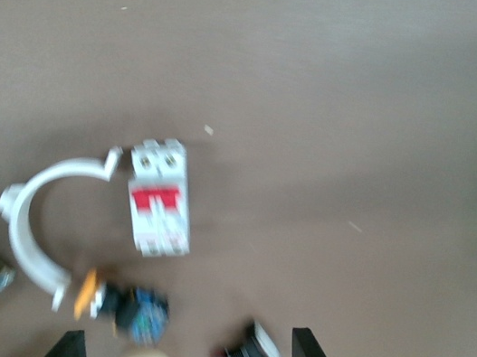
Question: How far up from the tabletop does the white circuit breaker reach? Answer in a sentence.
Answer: In this pose, the height of the white circuit breaker is 2.6 inches.

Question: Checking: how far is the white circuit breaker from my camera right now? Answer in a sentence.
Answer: The white circuit breaker lies at roughly 9.2 inches from the camera.

